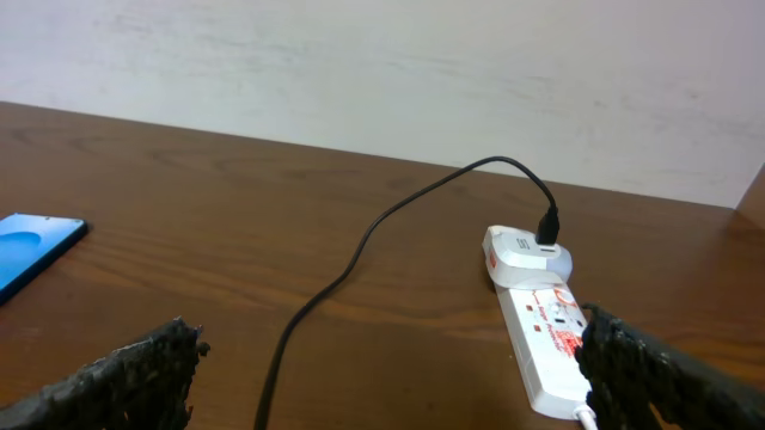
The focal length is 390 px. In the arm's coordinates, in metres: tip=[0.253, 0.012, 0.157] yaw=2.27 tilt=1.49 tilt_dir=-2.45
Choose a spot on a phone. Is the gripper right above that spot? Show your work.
Phone: at (38, 237)
Spot straight below the gripper: below the picture
Offset right in the picture: about -0.297 m
Offset up in the picture: about 0.226 m
Picture right, in the arm's axes = (cos(yaw), sin(yaw)) = (cos(2.27), sin(2.27)) = (-0.644, 0.765)
Picture up, in the arm's axes = (-sin(yaw), cos(yaw)) = (-0.765, -0.644)
Move = offset right * picture right + offset up * picture up = -0.297 * (-0.644, 0.765) + 0.226 * (-0.765, -0.644) = (0.018, -0.373) m
New position = tip + move = (0.253, 0.012) + (0.018, -0.373) = (0.271, -0.361) m
Distance to move = sqrt(0.018^2 + (-0.373)^2) = 0.373 m
Lined up (within 0.02 m)? 0.373 >= 0.02, so no
